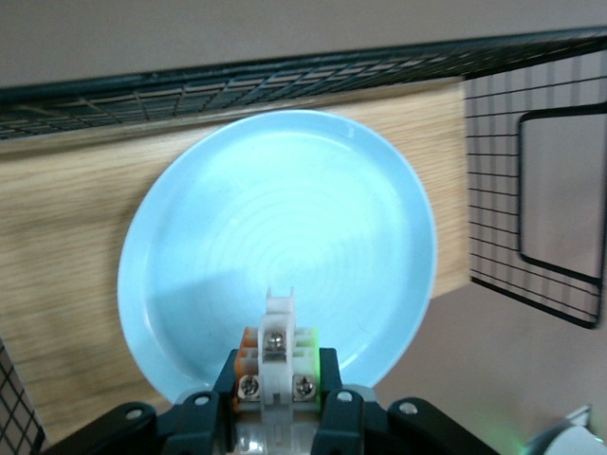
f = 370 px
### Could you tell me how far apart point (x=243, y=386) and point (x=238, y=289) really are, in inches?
~3.5in

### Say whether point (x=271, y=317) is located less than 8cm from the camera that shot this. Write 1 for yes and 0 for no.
0

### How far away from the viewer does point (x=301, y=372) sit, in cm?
~13.2cm

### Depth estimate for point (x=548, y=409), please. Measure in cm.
~66.3cm

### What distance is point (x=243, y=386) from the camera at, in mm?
~129mm

